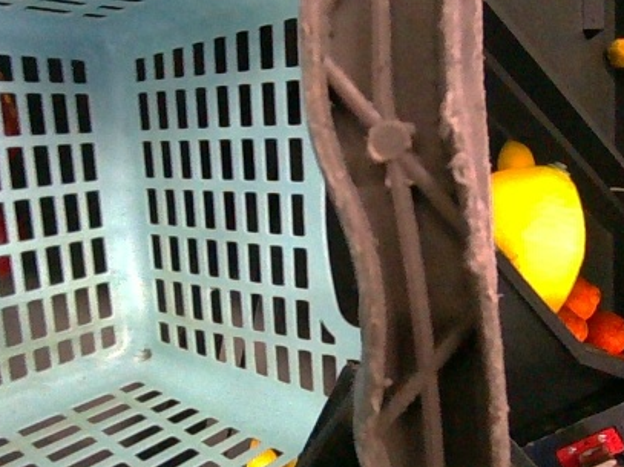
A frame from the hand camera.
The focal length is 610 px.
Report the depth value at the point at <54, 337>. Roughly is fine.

34 cm

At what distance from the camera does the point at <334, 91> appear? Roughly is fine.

7 cm

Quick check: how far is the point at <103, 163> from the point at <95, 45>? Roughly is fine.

6 cm

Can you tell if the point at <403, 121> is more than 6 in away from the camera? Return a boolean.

False

